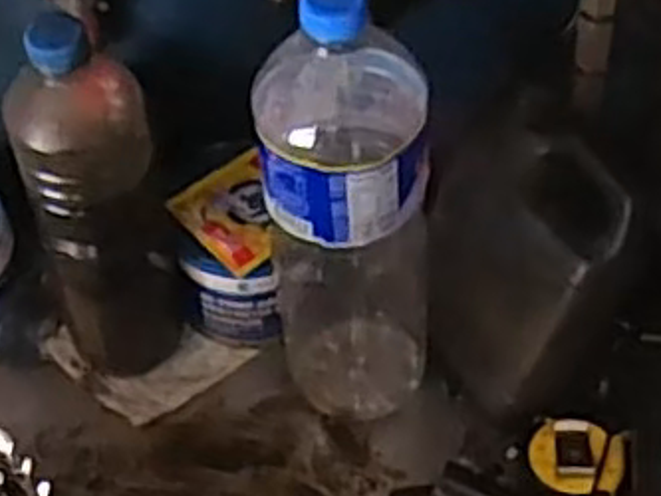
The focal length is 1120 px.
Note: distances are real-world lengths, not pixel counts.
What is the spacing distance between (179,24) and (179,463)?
0.273 meters

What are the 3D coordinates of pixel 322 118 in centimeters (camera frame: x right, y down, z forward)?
(-0.4, -6.2, 53.9)

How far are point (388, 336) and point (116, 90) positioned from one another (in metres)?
0.255

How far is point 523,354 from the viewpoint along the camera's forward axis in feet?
2.126

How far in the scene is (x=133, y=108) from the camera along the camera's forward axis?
0.607 metres

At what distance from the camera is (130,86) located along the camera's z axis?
2.004 feet

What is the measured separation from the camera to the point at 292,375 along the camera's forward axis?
73.1 cm

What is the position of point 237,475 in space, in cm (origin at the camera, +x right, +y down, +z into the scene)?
(-5.8, 14.1, 69.1)

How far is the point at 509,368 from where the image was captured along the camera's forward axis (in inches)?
25.88

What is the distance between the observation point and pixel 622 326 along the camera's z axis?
71.0 centimetres

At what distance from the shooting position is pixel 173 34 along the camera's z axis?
2.280 ft

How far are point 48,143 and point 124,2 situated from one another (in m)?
0.126

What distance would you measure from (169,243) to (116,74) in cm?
13.4

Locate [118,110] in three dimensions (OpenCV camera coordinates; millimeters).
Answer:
(-113, -73, 595)

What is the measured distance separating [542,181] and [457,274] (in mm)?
89

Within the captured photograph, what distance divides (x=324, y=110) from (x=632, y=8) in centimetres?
21.1

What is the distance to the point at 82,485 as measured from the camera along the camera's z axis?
0.707 metres

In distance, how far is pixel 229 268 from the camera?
69.0cm
